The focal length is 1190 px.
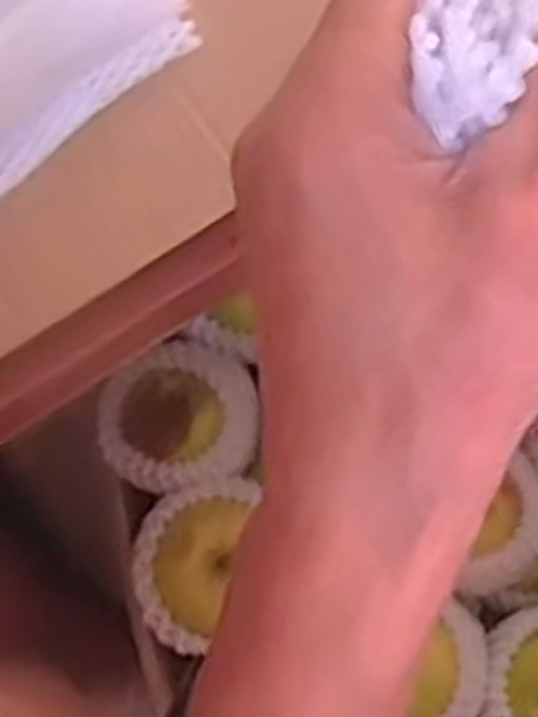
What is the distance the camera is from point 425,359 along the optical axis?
0.23m

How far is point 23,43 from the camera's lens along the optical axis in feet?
1.41

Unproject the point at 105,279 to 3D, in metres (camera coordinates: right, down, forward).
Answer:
(-0.063, -0.031, 0.464)

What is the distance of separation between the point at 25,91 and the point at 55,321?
0.286 feet

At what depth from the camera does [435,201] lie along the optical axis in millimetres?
228

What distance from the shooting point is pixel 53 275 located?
0.46m

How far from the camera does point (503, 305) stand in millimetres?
224

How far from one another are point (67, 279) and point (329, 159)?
24.4 cm

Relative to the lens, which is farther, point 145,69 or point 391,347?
point 145,69

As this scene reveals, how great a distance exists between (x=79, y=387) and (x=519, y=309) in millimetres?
287

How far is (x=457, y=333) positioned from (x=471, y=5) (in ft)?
0.22

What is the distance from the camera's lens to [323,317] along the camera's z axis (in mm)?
234

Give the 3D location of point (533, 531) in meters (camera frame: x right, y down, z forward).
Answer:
(0.129, 0.084, 0.587)

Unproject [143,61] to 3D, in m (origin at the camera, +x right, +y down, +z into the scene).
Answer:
(-0.049, -0.115, 0.454)

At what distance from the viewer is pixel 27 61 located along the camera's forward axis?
0.43 metres

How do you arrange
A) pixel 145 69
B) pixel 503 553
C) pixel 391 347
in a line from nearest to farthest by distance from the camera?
pixel 391 347 → pixel 145 69 → pixel 503 553

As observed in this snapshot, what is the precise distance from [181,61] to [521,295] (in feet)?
0.90

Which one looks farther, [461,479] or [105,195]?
[105,195]

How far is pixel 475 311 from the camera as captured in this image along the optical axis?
0.22 metres

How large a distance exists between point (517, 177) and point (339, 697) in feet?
0.35

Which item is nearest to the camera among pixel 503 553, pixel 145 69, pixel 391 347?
pixel 391 347

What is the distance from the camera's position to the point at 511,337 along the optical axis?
0.23 meters

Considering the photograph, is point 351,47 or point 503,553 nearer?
point 351,47
